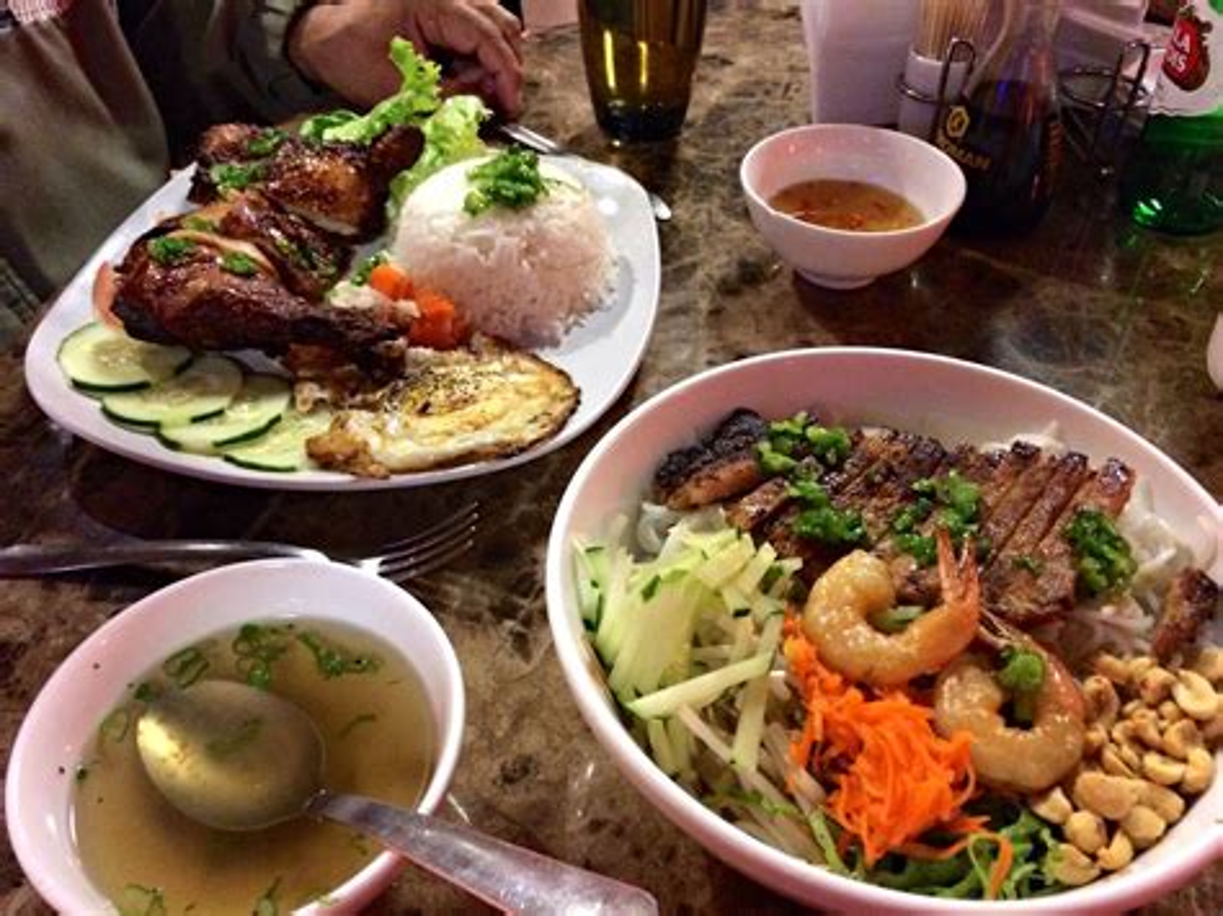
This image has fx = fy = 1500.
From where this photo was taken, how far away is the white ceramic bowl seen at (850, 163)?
68.3 centimeters

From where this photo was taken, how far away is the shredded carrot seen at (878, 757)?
42.4 centimeters

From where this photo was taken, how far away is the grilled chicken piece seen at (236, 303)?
60.7 centimeters

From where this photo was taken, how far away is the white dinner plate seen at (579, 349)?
62.7 centimeters

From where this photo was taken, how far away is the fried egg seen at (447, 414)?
58.6 centimeters

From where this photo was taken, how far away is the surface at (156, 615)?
46.1 centimeters

